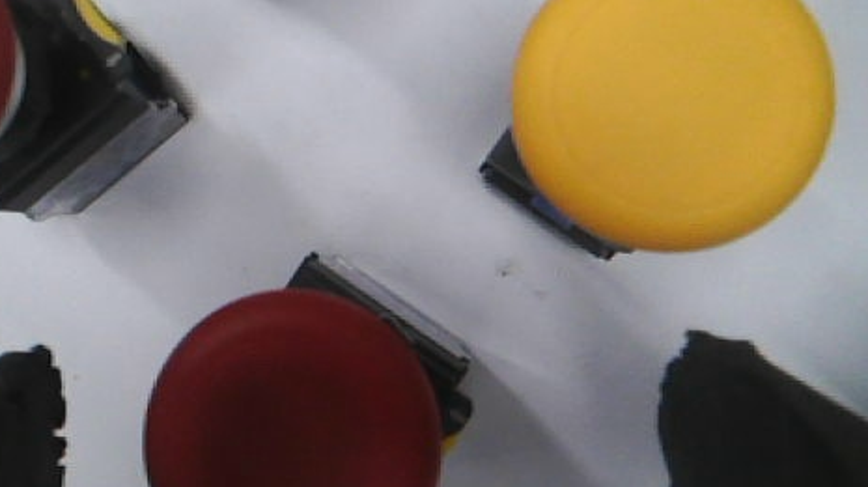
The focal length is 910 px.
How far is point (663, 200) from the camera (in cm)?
11.0
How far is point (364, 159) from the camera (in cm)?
19.0
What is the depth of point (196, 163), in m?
0.194
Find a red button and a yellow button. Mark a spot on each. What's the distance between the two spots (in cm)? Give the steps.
Red button: pixel (295, 437), depth ≈ 11.4 cm
Yellow button: pixel (672, 77), depth ≈ 11.1 cm
Gap across the image ≈ 6.4 cm
Depth gap = 11.4 − 11.1 = 0.3 cm
Total distance = √(gap across the image² + depth gap²) = √(6.4² + 0.3²) = 6.4 cm
